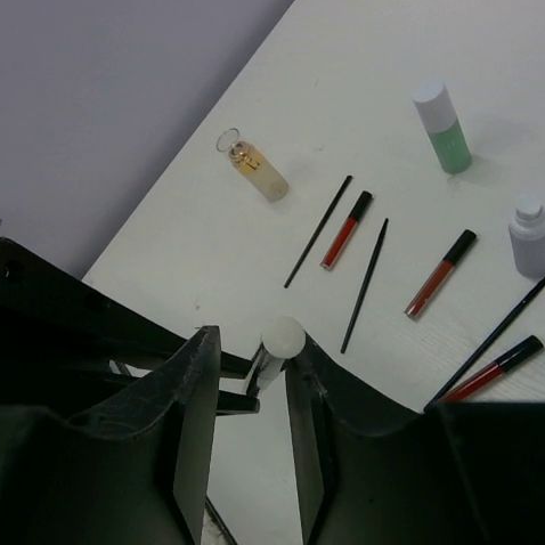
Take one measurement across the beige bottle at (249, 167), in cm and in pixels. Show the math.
Physical span ≈ 3.6 cm
Endpoints: (242, 175), (263, 155)
Span in pixels = √((263 − 242)² + (175 − 155)²) = 29 px
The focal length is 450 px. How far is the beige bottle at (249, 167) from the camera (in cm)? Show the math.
Distance from the camera = focal length × physical span ÷ span in pixels = 450 × 3.6 ÷ 29 = 55.9 cm
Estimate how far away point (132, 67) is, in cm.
72.9
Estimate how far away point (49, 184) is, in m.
0.740
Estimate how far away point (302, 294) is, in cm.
53.2
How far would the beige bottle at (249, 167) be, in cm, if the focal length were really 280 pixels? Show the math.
Distance from the camera = focal length × physical span ÷ span in pixels = 280 × 3.6 ÷ 29 = 34.8 cm
